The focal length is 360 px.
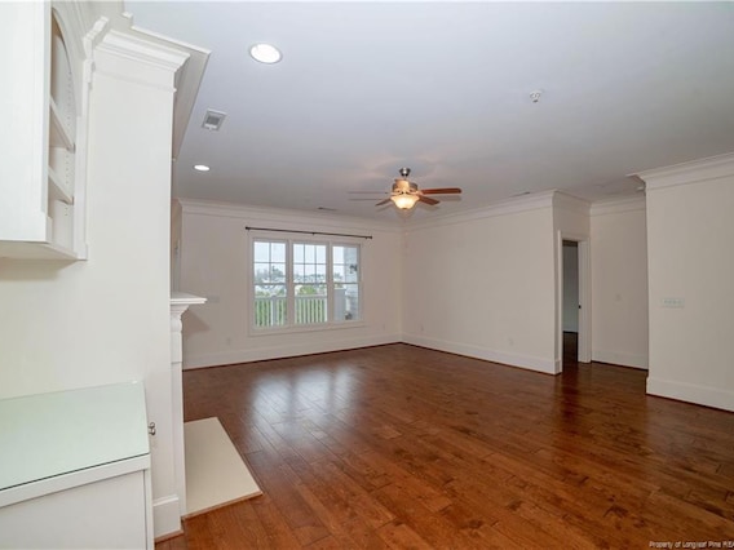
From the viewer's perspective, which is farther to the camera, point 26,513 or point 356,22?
point 356,22

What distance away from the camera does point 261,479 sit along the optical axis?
2502 millimetres

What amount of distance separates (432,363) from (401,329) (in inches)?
81.6

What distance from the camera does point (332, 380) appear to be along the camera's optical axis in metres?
4.97

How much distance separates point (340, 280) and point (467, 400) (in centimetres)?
380

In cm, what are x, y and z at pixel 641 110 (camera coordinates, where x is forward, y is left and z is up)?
(261, -202, 121)

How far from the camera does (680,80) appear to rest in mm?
2221

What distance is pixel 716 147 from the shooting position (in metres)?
3.37

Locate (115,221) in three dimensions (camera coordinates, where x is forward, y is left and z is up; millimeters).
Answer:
(1845, 1257, 269)

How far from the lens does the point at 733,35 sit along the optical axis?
71.5 inches

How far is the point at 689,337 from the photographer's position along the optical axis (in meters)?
3.93

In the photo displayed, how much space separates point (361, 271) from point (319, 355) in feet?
6.20

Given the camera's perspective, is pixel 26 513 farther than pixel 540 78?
No

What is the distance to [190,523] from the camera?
205cm

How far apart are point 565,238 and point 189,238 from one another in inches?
227

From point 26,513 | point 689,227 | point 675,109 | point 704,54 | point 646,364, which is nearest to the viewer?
point 26,513

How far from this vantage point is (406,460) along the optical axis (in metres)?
2.73

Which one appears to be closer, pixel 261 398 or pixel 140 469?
pixel 140 469

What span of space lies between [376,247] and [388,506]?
5.81 meters

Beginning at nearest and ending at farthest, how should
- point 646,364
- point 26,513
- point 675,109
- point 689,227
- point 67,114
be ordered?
point 26,513 → point 67,114 → point 675,109 → point 689,227 → point 646,364

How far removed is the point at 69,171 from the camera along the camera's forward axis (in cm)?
167

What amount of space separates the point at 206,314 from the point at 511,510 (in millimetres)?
5053

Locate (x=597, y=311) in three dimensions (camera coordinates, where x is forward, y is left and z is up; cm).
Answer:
(583, -378, -60)
